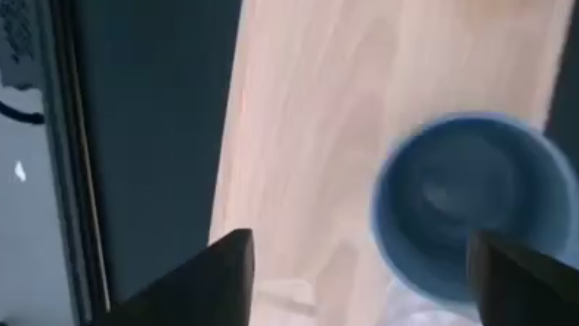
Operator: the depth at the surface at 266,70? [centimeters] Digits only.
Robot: 31.3
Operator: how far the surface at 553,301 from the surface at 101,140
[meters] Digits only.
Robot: 0.367
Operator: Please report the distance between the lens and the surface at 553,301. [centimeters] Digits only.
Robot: 7.1
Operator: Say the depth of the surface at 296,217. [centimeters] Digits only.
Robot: 31.5
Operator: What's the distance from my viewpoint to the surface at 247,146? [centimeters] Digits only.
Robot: 32.2
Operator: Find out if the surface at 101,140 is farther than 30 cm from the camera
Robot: Yes
